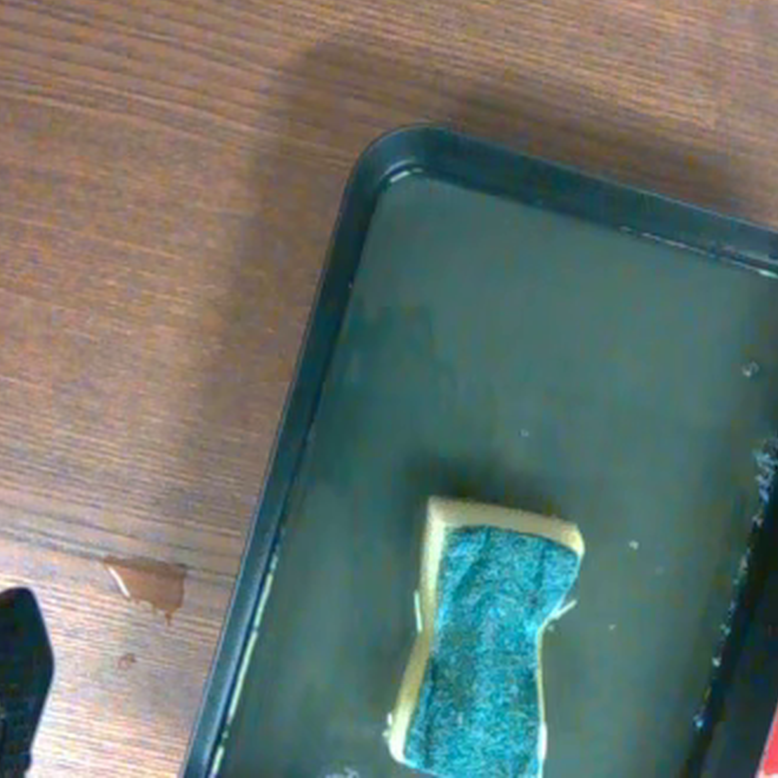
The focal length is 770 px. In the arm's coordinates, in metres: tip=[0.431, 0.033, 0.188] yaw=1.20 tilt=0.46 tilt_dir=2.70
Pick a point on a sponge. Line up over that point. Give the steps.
Sponge: pixel (500, 564)
Spot straight below the gripper: (411, 444)
Offset right in the picture ≈ 0.031 m
Offset up in the picture ≈ -0.038 m
Picture right, in the arm's axes = (cos(yaw), sin(yaw)) = (cos(1.20), sin(1.20)) = (0.362, 0.932)
Picture up, in the arm's axes = (-sin(yaw), cos(yaw)) = (-0.932, 0.362)
Move = offset right * picture right + offset up * picture up = 0.031 * (0.362, 0.932) + (-0.038) * (-0.932, 0.362) = (0.047, 0.015) m
Goal = tip + move = (0.431, 0.033) + (0.047, 0.015) = (0.478, 0.048) m
Length of the move = sqrt(0.047^2 + 0.015^2) = 0.049 m
Lined up before the move (within 0.02 m)? 0.049 >= 0.02, so no
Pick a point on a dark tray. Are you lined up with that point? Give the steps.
Dark tray: pixel (595, 352)
Spot straight below the gripper: (411, 444)
Offset right in the picture ≈ 0.070 m
Offset up in the picture ≈ 0.036 m
Picture right, in the arm's axes = (cos(yaw), sin(yaw)) = (cos(1.20), sin(1.20)) = (0.362, 0.932)
Picture up, in the arm's axes = (-sin(yaw), cos(yaw)) = (-0.932, 0.362)
Move = offset right * picture right + offset up * picture up = 0.070 * (0.362, 0.932) + 0.036 * (-0.932, 0.362) = (-0.008, 0.078) m
Goal = tip + move = (0.431, 0.033) + (-0.008, 0.078) = (0.423, 0.111) m
Length of the move = sqrt((-0.008)^2 + 0.078^2) = 0.078 m
Lined up (within 0.02 m)? 0.078 >= 0.02, so no
